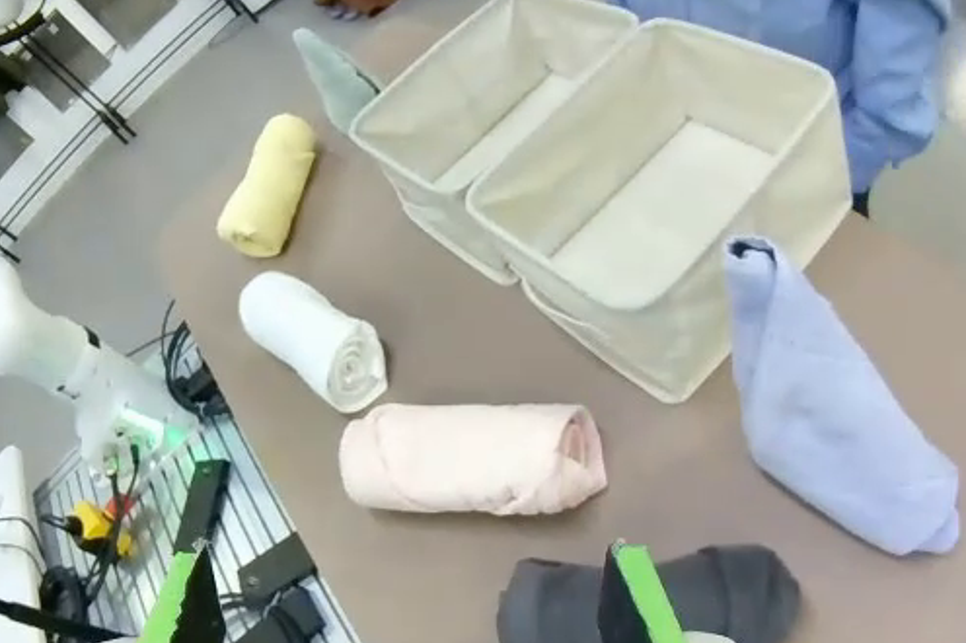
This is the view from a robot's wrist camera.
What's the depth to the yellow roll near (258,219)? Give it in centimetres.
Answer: 89.4 centimetres
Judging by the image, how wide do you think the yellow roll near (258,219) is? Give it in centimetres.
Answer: 8.1 centimetres
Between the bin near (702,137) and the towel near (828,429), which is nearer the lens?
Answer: The towel
